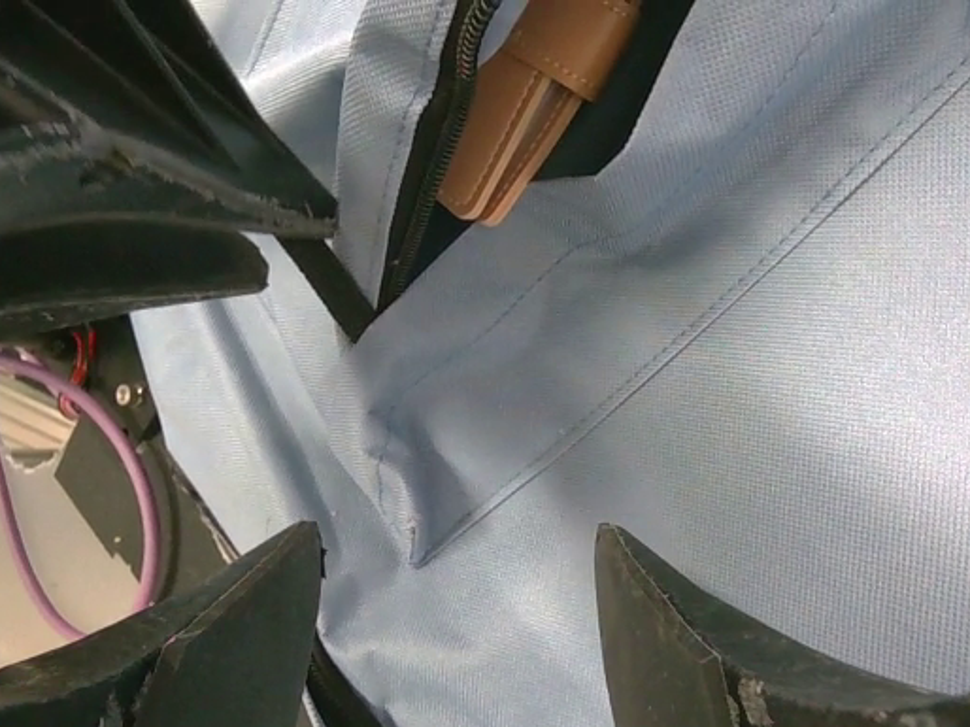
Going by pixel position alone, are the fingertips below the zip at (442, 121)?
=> Yes
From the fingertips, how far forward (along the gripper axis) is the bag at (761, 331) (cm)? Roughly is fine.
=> ~6cm
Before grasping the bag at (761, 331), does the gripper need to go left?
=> No
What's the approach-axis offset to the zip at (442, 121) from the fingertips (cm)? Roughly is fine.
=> ~7cm
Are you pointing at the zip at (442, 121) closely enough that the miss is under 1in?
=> No
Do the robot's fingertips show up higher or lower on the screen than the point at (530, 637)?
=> Higher
